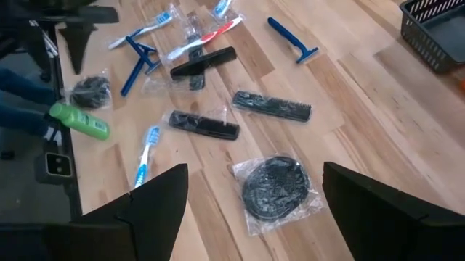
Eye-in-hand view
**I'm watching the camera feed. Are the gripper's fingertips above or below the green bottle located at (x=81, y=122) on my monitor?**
below

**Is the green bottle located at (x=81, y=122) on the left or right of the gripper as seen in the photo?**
left

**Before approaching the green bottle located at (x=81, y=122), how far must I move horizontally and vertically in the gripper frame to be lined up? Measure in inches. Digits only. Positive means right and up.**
-10.5, -2.6

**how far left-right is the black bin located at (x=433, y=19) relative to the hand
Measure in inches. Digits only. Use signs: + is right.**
11.2

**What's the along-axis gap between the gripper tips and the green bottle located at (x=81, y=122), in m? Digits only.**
0.267

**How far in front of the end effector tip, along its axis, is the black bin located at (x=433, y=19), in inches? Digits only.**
11.4

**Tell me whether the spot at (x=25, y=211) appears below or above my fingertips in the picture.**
below

